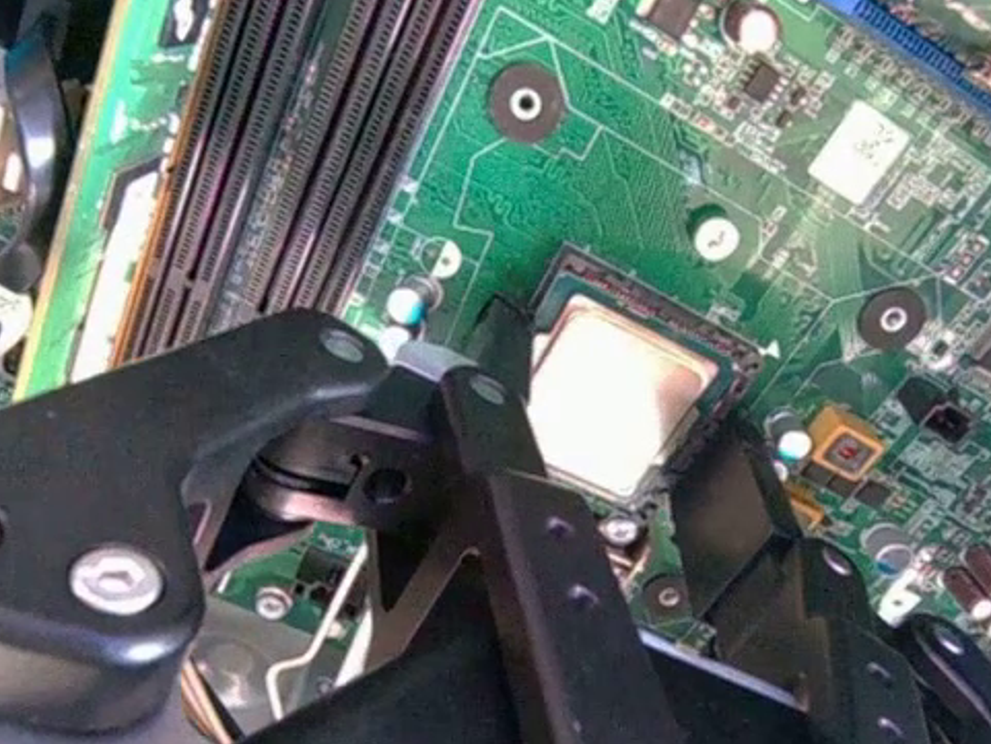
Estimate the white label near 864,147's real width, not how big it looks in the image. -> around 0.4 inches
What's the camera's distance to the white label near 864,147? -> around 5.2 inches
